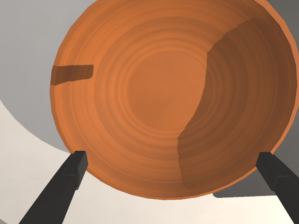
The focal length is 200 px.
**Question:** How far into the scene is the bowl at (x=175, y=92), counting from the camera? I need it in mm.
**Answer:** Approximately 177 millimeters.

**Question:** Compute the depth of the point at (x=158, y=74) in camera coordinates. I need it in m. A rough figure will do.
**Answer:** Roughly 0.17 meters from the viewpoint.

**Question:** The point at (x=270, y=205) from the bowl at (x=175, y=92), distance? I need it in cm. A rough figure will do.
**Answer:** I get 20 centimeters.

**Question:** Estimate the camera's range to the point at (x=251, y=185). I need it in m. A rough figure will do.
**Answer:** It's about 0.24 meters away.

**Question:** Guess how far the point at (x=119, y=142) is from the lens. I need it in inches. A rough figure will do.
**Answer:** 7 inches, roughly.

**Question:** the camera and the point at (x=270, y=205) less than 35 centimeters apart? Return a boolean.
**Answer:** true

